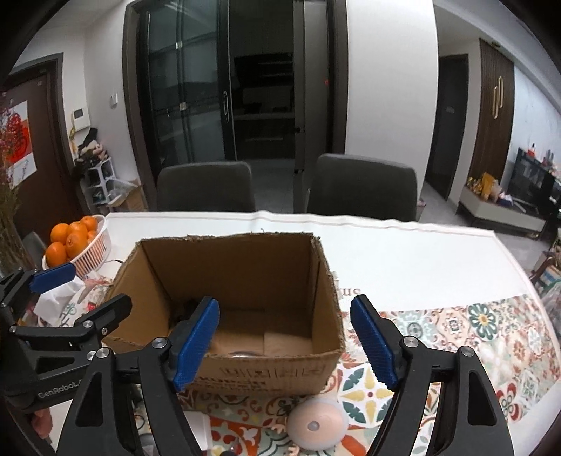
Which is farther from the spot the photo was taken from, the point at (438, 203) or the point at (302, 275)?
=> point at (438, 203)
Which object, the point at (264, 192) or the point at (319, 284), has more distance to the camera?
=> point at (264, 192)
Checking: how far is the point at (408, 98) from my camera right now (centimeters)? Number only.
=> 92
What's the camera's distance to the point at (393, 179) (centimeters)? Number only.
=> 64
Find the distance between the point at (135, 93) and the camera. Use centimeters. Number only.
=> 104
